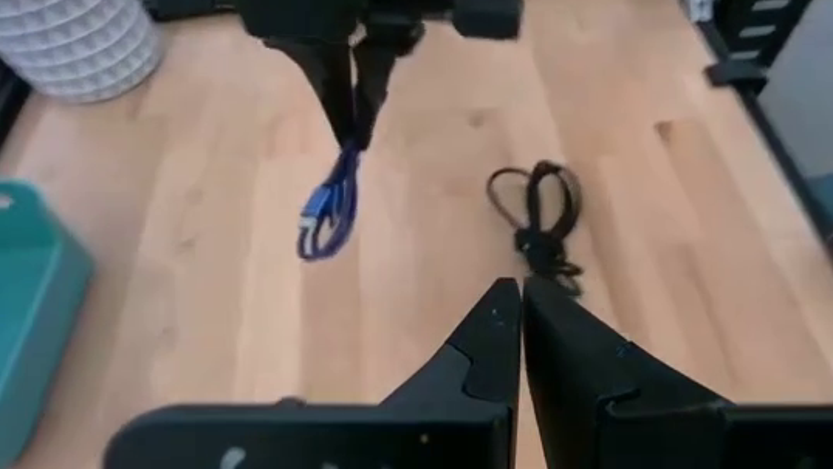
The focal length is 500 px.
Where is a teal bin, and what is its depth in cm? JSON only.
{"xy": [31, 263], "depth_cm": 40.7}
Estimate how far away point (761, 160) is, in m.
0.45
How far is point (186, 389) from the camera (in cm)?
35.2
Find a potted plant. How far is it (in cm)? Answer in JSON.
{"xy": [59, 16], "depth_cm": 43.9}
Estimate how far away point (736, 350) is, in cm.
35.5
